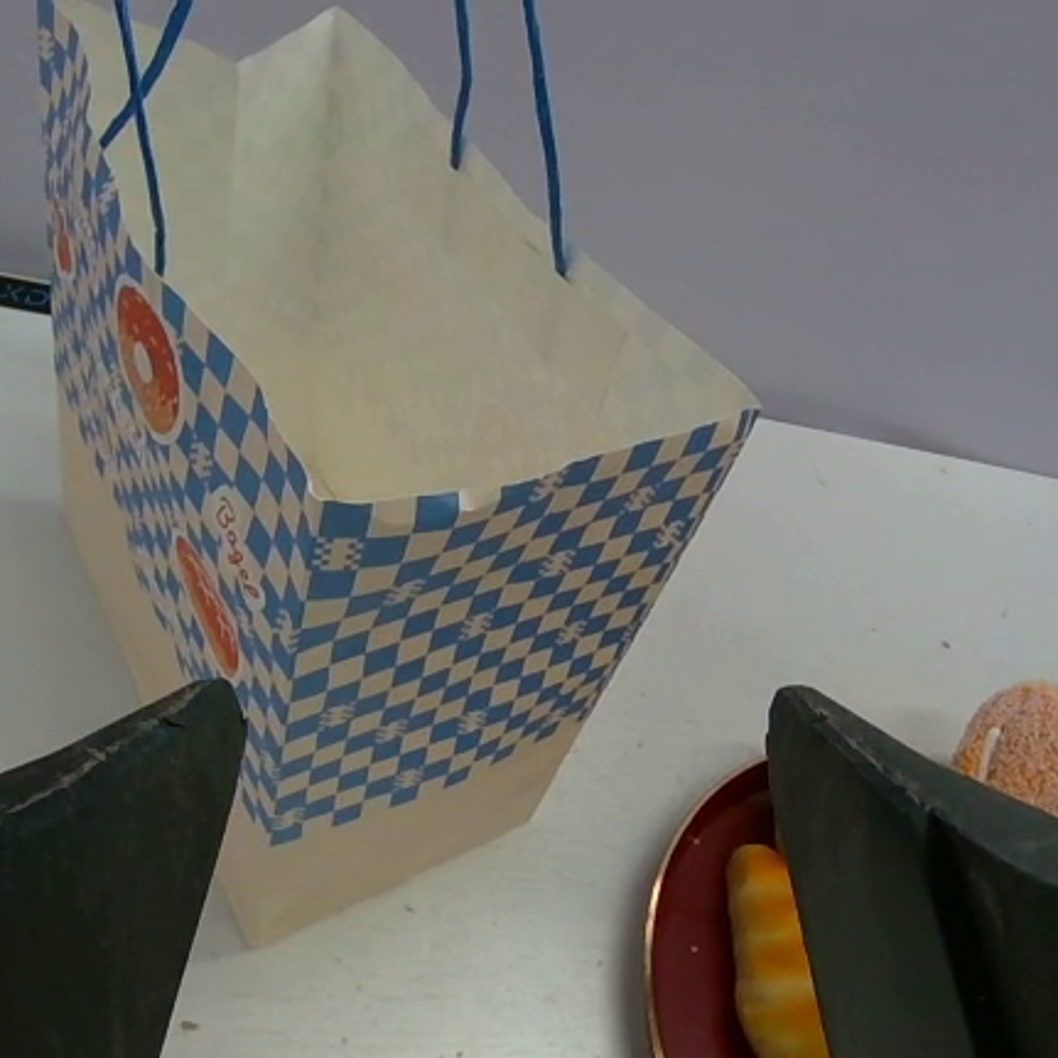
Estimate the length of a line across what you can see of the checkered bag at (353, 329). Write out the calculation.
Physical span: about 32.7 cm
Edge pixels: (239, 62), (548, 782)
Span in pixels = sqrt((548 - 239)^2 + (782 - 62)^2) = 784 px
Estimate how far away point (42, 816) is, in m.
0.09
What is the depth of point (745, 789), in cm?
53.0
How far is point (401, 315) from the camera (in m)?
0.44
